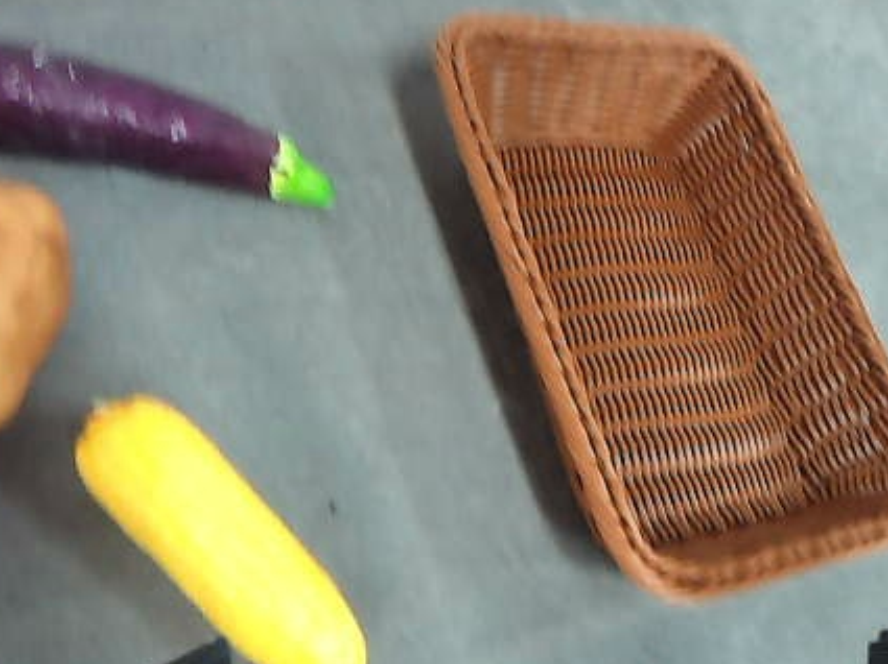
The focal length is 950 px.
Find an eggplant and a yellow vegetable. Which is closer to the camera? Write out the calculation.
Eggplant: pixel (1, 97), depth ≈ 36.7 cm
Yellow vegetable: pixel (157, 475), depth ≈ 32.9 cm
Depths: 32.9 < 36.7
Closer: yellow vegetable
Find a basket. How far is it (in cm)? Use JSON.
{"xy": [742, 441], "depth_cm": 49.4}
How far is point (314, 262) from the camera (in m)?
0.44
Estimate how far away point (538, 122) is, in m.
0.51
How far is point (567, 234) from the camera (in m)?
0.50
